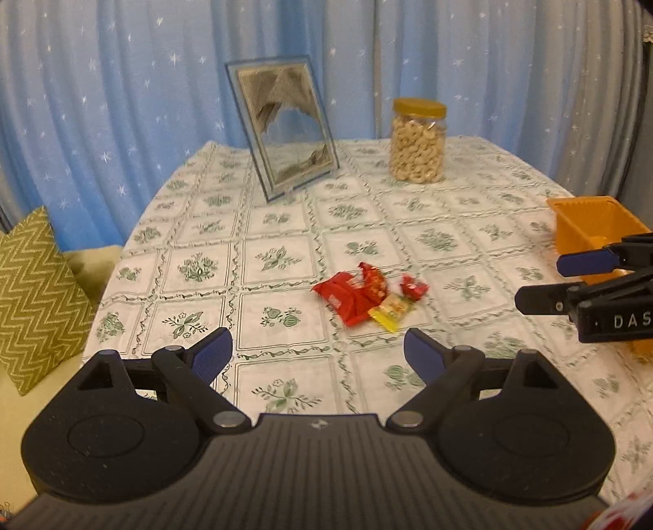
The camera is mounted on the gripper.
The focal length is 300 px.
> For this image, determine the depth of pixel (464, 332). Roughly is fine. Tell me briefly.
Maybe 26 centimetres.
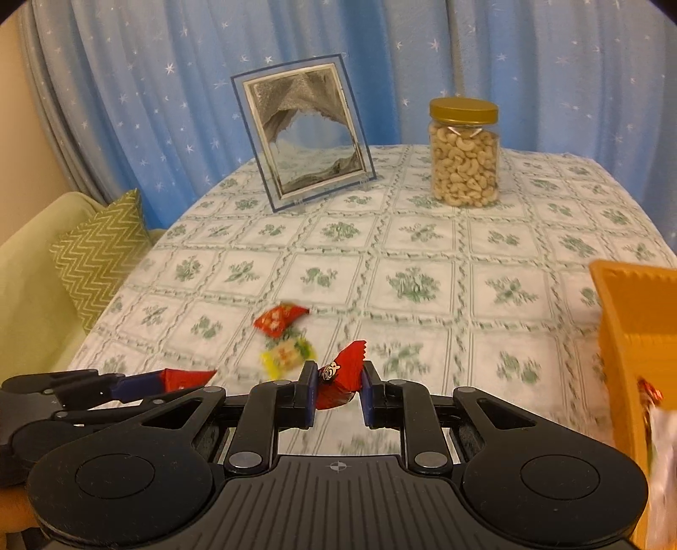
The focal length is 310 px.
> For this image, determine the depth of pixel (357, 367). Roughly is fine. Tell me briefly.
Maybe 13 centimetres.
